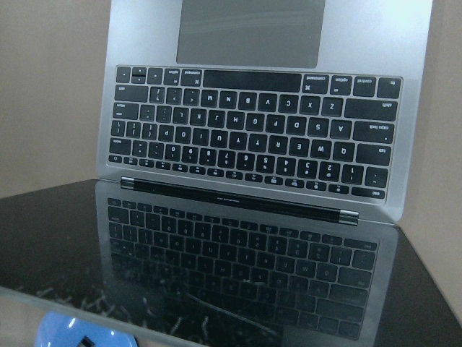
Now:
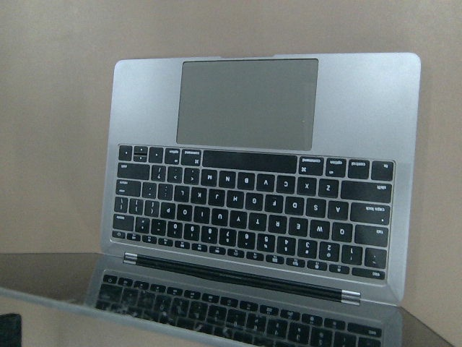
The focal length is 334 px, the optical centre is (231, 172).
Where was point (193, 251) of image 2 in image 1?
[191, 174]
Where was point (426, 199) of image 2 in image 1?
[431, 117]
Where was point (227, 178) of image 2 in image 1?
[228, 99]
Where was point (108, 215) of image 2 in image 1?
[105, 139]
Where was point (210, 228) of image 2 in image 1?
[209, 150]
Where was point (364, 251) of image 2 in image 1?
[365, 171]
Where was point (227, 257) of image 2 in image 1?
[225, 179]
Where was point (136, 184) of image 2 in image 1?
[134, 107]
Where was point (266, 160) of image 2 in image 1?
[268, 79]
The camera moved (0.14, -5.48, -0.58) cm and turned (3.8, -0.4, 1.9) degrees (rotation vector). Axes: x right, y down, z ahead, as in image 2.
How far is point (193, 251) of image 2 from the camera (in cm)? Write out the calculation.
Same point in image 1: (191, 174)
Lens distortion: small
Corrected for the turn = (191, 174) rotated by (-3.8, 0.4, -1.9) degrees = (194, 197)
Parallax in y = 197 − 251 = -54 px
Pixels from centre = 197 − 172 = 25 px
Depth = (focal length × move down − pixels from centre × move ahead) / parallax = (334 × (-5.48) − 25 × (-0.58)) / (-54) = (-1830.32 − (-14.5)) / (-54) = -1815.82 / (-54) = 33.6 cm
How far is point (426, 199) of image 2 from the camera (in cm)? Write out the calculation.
Same point in image 1: (431, 117)
Lens distortion: small
Corrected for the turn = (431, 117) rotated by (-3.8, 0.4, -1.9) degrees = (431, 133)
Parallax in y = 133 − 199 = -66 px
Pixels from centre = 133 − 172 = -39 px
Depth = (focal length × move down − pixels from centre × move ahead) / parallax = (334 × (-5.48) − (-39) × (-0.58)) / (-66) = (-1830.32 − 22.62) / (-66) = -1852.94 / (-66) = 28.1 cm
